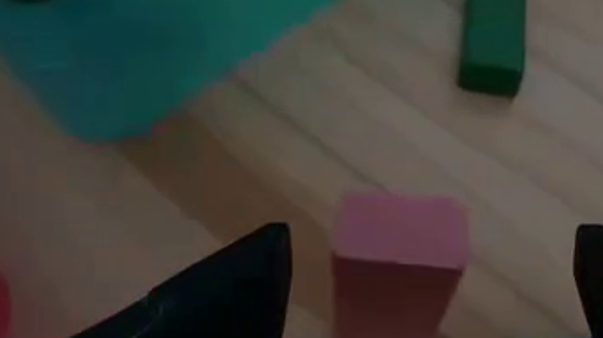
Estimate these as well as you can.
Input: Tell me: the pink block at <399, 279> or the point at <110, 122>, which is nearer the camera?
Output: Closer: the pink block at <399, 279>
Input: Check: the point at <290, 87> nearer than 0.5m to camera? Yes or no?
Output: yes
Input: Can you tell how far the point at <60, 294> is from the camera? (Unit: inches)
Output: Depth: 7.1in.
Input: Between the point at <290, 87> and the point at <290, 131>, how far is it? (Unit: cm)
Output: About 2.1cm, straight-line.
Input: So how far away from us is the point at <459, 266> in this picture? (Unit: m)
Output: The point at <459, 266> sits about 0.101m away.
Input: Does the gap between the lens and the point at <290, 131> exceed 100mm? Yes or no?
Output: yes
